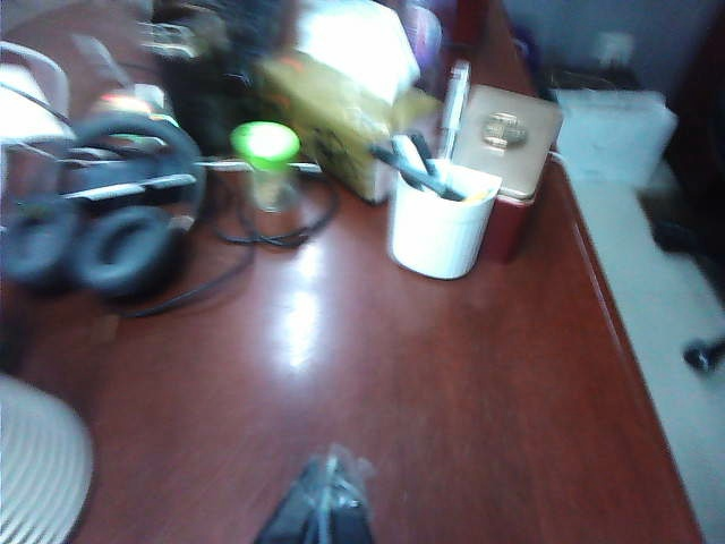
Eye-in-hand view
Are the camera and the point at x=479, y=399 separated by more than 30 cm?
=> Yes.
For this image, determine the depth of the point at x=97, y=502.
=> 36.6 cm.
Locate a pen holder and estimate the distance from the camera (centimetres).
=> x=441, y=222, 43.1 cm
